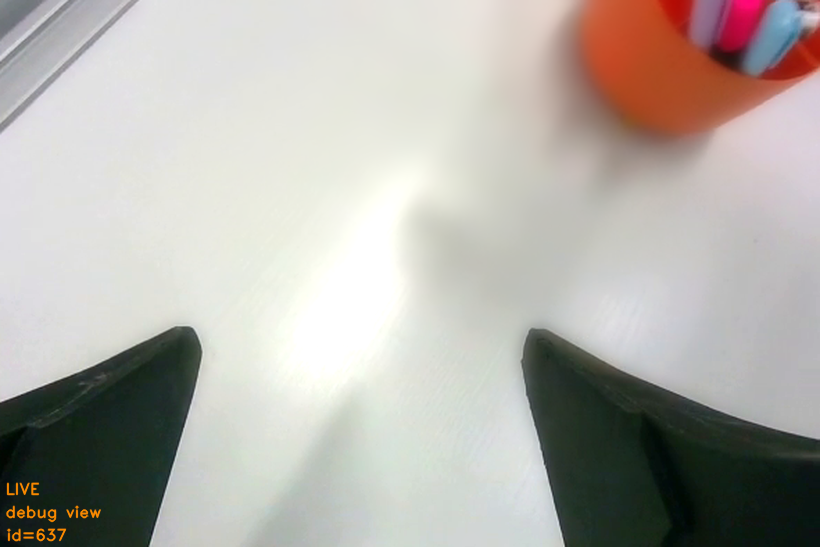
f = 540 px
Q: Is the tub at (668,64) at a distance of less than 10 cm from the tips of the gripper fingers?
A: Nope
